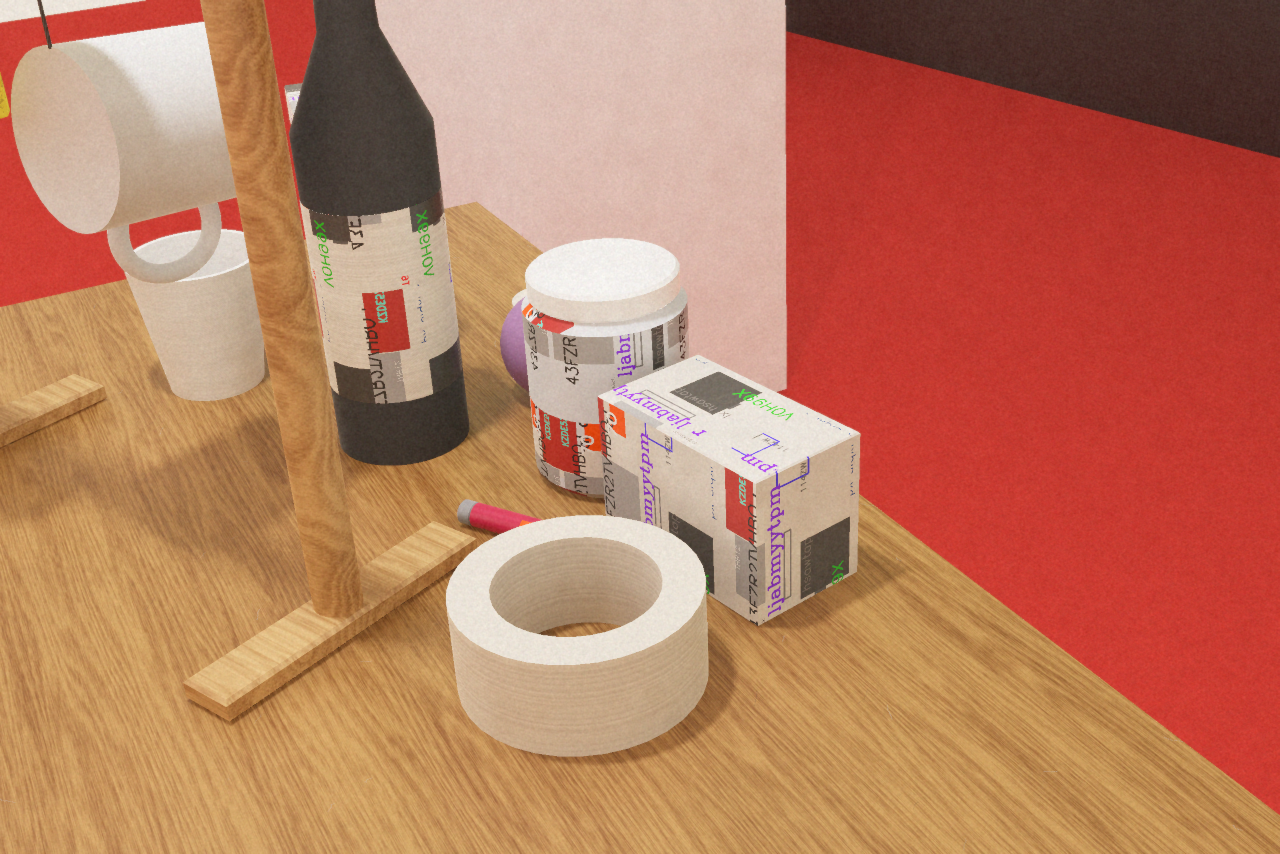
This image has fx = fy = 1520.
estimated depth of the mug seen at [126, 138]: 67.5 centimetres
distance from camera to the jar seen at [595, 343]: 76.9 centimetres
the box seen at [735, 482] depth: 68.7 centimetres
